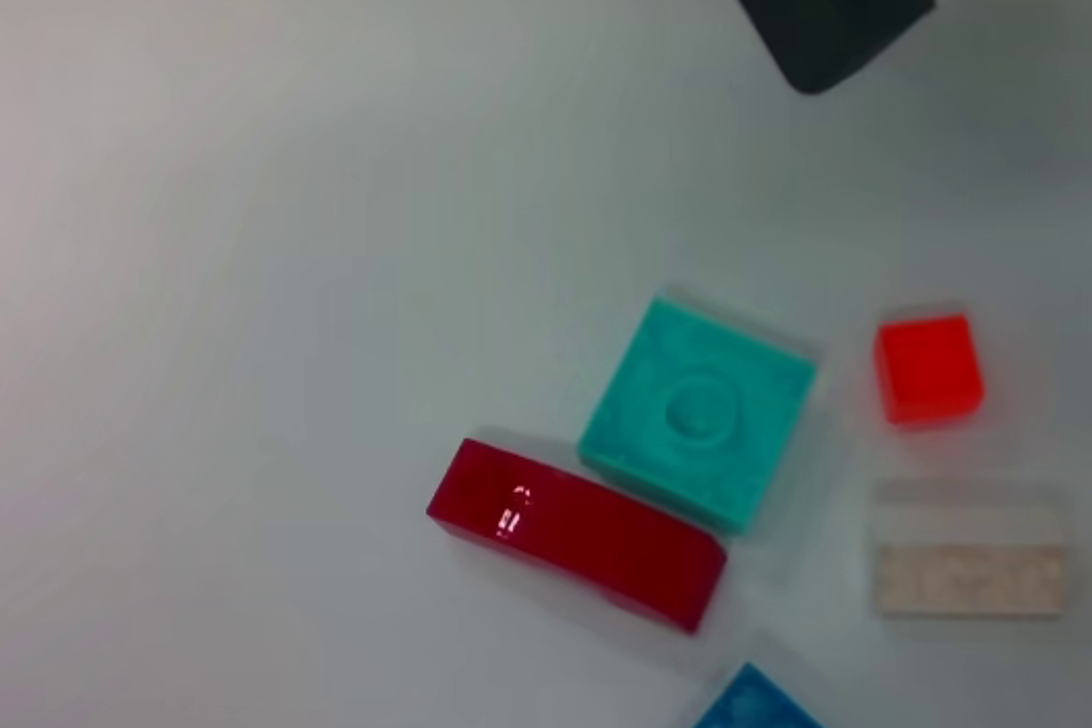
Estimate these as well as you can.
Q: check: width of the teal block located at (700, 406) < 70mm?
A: Yes.
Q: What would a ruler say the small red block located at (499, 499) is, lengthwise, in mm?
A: Taking its longest dimension, the small red block located at (499, 499) measures about 49mm.
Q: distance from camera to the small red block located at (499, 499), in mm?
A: The distance between the lens and the small red block located at (499, 499) is 210mm.
